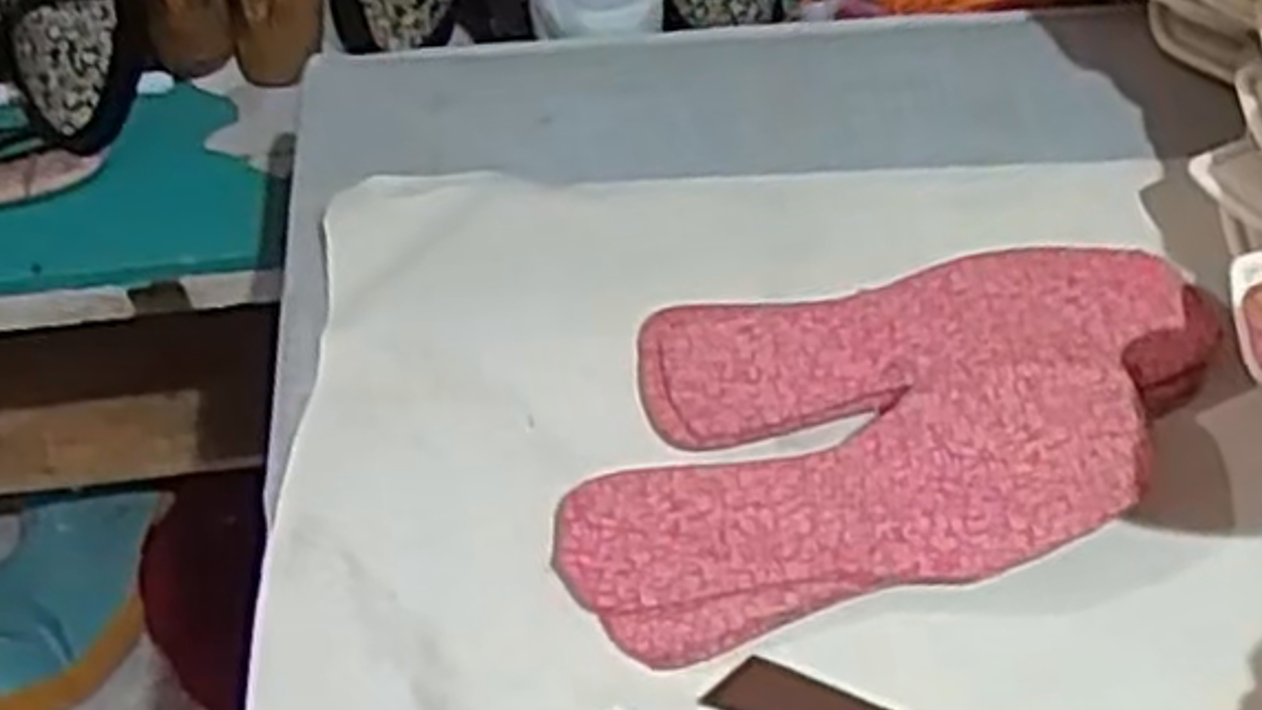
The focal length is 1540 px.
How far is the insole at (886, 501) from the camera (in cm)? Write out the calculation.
Edge pixels: (567, 591), (1145, 429)
True size ≈ 24.4 cm
Size in pixels = √((1145 − 567)² + (591 − 429)²) = 600 px
Depth = focal length × true size ÷ size in pixels = 1540 × 24.4 ÷ 600 = 62.6 cm
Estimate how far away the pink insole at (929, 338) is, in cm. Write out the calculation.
Edge pixels: (638, 369), (1216, 317)
True size ≈ 25.7 cm
Size in pixels = √((1216 − 638)² + (369 − 317)²) = 580 px
Depth = focal length × true size ÷ size in pixels = 1540 × 25.7 ÷ 580 = 68.2 cm
